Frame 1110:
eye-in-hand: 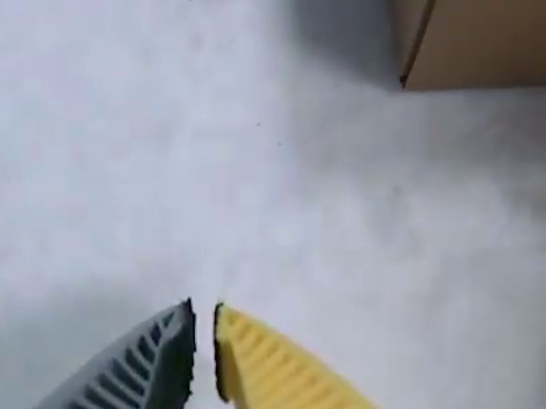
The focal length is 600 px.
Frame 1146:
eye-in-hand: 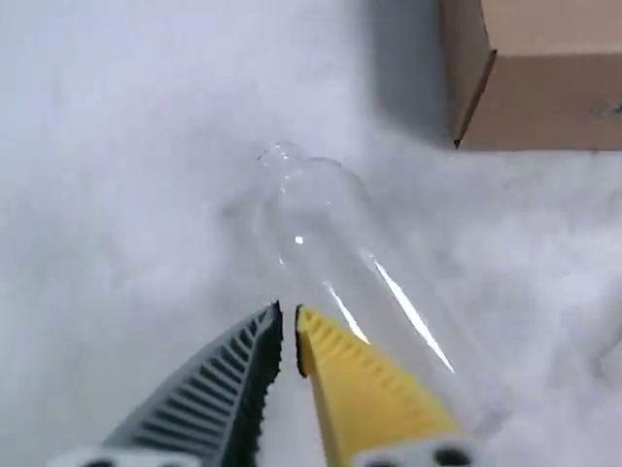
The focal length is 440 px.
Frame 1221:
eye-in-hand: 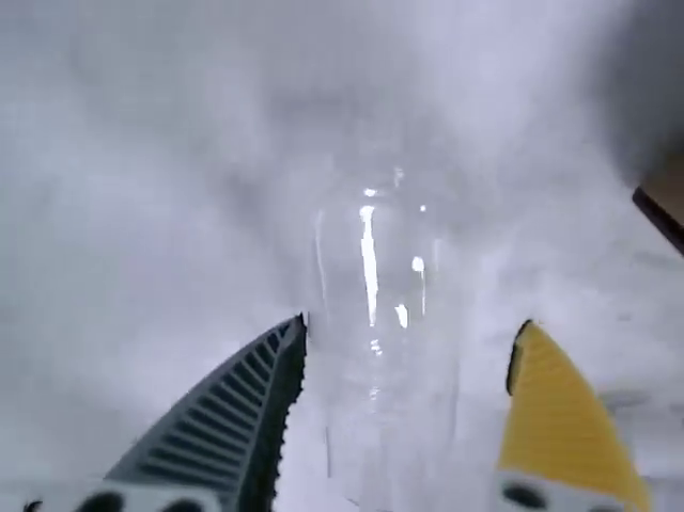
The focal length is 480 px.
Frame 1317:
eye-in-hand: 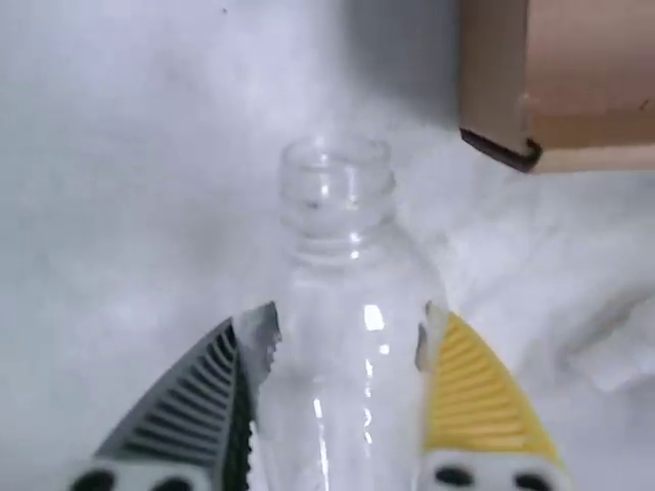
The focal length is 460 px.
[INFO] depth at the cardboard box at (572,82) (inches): 5
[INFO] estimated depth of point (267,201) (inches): 6
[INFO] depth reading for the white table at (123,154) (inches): 6
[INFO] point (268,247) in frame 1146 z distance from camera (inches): 7
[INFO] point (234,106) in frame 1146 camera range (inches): 8
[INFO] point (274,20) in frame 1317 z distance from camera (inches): 5
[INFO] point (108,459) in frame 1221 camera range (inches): 8
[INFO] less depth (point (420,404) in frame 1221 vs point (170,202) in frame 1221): point (170,202) in frame 1221
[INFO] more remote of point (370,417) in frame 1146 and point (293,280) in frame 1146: point (293,280) in frame 1146
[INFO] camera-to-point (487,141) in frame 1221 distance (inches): 5
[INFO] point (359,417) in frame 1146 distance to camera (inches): 3
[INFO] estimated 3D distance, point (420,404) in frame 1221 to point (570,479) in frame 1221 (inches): 4
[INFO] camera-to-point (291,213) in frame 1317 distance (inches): 6
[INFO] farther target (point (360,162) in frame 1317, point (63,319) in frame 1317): point (63,319) in frame 1317
